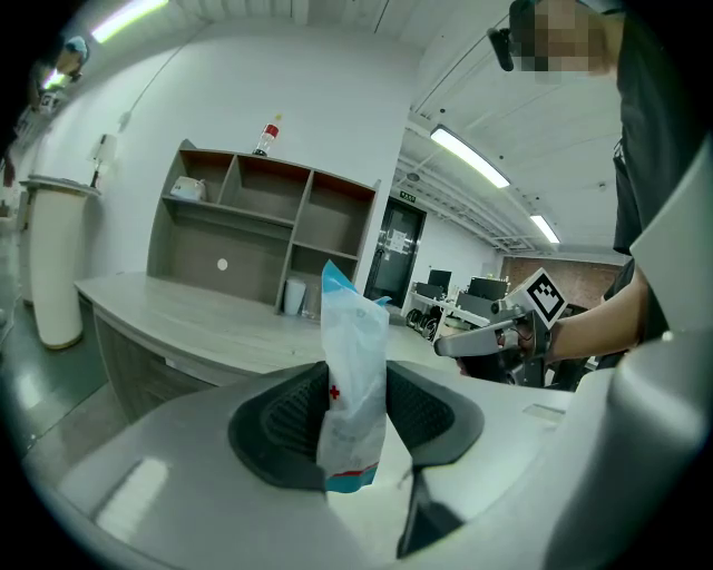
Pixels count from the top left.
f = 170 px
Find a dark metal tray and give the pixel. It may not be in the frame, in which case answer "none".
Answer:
none
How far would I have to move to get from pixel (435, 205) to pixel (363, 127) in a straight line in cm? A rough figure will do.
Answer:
approximately 338 cm
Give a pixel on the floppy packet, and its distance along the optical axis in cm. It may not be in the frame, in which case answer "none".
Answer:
(357, 333), 9 cm
